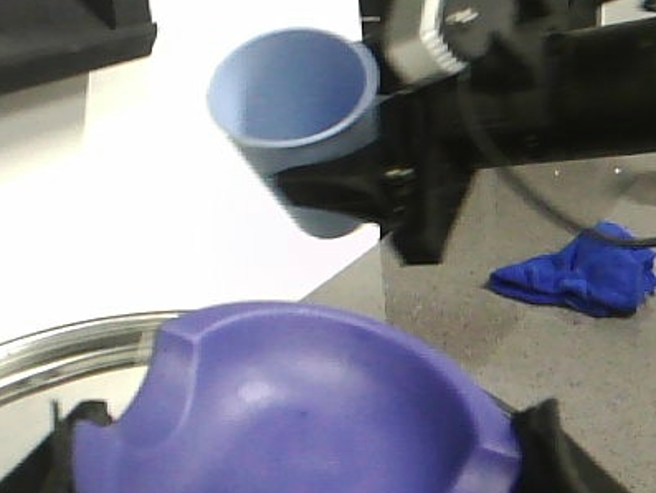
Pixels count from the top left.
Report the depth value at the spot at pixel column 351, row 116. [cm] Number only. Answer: 38
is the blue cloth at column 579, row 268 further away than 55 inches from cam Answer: No.
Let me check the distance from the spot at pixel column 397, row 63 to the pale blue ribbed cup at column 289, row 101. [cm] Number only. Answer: 11
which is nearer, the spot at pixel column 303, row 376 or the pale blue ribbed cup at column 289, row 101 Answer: spot at pixel column 303, row 376
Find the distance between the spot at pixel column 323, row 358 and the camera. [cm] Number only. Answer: 13
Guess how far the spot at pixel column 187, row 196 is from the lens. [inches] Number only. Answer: 28
